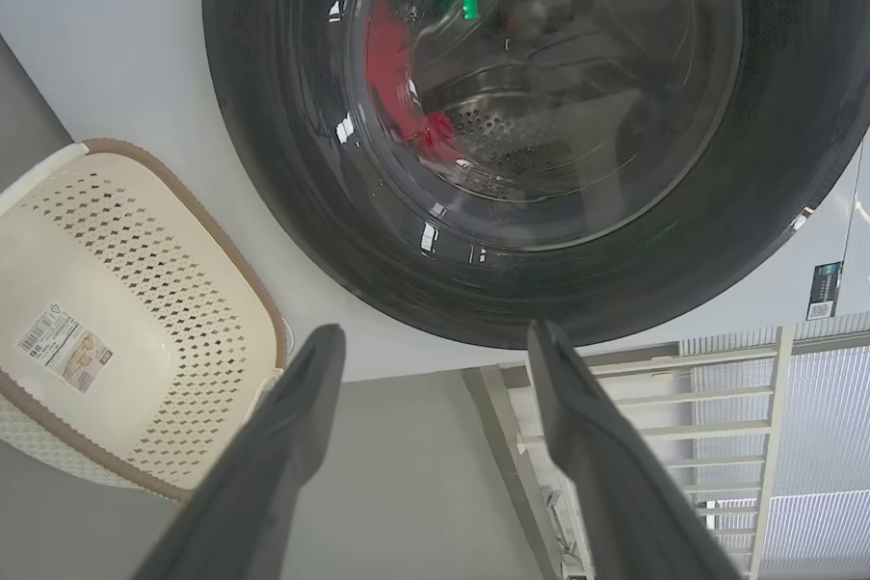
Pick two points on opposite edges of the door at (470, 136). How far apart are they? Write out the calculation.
Physical size ≈ 46.2 cm
Opposite edges: (231, 136), (862, 136)
Apparent size = 862 − 231 = 631 px
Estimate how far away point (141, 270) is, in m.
0.48
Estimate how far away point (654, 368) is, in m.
1.44
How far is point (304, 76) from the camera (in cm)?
36.5
